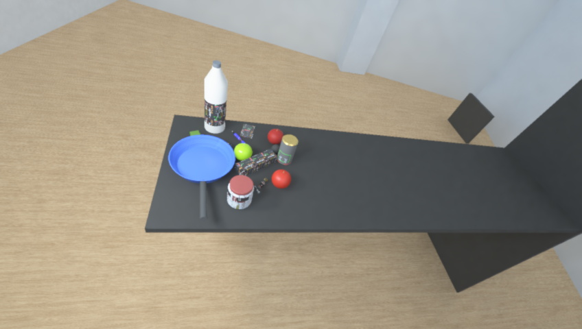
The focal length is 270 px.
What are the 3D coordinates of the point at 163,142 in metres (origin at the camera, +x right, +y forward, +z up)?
(-1.082, 2.284, 0.183)

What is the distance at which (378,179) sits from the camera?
1226 millimetres

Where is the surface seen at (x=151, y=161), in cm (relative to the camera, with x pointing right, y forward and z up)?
(-110.2, 213.1, 2.4)

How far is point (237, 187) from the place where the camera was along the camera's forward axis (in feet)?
2.970

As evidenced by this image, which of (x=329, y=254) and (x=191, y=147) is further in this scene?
(x=329, y=254)

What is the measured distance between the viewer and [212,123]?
1147 millimetres

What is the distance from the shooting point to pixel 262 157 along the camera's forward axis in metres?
1.104

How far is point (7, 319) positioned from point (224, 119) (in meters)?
1.459

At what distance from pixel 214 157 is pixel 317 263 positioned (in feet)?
3.848

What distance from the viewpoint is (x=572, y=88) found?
138.7 cm

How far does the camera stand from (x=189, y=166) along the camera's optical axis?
1.029m

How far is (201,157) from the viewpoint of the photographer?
3.517 feet

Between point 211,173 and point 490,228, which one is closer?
point 211,173

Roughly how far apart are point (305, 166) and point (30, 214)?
1.760m

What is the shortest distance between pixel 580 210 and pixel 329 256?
136.5 cm

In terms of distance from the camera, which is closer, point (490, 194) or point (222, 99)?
point (222, 99)

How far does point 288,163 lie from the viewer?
1151 millimetres
